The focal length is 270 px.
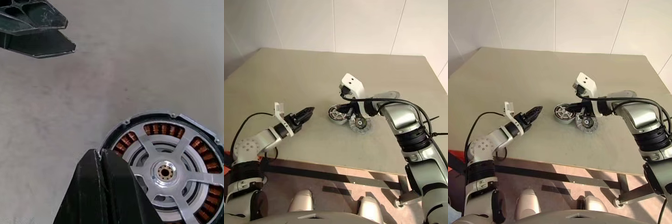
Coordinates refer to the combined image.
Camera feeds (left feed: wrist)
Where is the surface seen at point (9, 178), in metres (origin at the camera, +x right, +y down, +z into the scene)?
(-0.078, 0.051, 0.195)

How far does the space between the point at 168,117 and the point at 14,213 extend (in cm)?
12.8

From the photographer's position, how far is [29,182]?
7.66 inches

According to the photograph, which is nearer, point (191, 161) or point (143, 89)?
point (191, 161)

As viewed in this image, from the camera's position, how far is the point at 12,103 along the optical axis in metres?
0.224

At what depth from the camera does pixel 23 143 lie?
0.683 ft

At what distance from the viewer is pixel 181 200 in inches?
6.27

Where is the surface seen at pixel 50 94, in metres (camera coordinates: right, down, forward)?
(-0.054, -0.015, 0.231)

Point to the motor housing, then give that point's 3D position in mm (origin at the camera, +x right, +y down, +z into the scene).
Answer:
(168, 180), at (32, 40, 160)

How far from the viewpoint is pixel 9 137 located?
210 millimetres

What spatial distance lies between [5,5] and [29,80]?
11.2 centimetres

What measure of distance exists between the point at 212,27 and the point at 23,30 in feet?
0.667

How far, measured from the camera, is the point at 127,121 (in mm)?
176

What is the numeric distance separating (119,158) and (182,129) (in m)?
0.099

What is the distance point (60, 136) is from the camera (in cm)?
21.3

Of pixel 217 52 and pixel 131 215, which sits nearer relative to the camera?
pixel 131 215

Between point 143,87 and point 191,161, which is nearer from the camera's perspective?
point 191,161

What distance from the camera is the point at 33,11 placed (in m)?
0.128
